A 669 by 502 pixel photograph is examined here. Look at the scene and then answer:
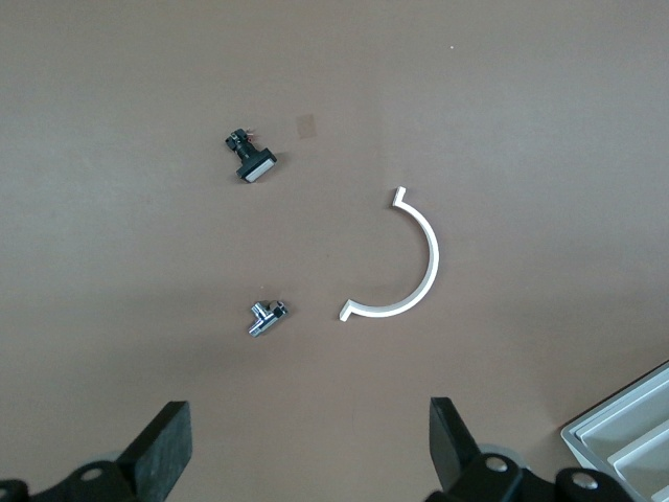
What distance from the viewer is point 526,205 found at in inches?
21.58

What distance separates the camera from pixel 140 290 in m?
0.557

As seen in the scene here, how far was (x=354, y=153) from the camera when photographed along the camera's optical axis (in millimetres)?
538

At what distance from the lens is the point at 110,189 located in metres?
0.541

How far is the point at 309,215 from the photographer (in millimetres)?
548

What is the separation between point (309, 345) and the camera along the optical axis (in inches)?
22.38

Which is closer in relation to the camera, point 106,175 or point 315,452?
point 106,175

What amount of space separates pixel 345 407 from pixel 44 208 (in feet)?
1.630

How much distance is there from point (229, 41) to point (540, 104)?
41.7 centimetres

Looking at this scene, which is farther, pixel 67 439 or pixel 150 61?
pixel 67 439

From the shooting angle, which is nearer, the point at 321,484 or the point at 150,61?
the point at 150,61

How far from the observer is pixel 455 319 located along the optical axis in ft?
1.857

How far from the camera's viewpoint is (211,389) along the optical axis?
575 mm

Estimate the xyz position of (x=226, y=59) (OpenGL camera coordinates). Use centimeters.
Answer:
(-14.5, 25.5, -52.3)

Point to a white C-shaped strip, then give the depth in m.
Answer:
(434, 255), 0.541 m

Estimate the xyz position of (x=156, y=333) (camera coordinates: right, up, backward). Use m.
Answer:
(-0.254, -0.108, -0.564)

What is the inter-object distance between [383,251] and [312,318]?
135mm

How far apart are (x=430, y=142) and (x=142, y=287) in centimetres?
43.8
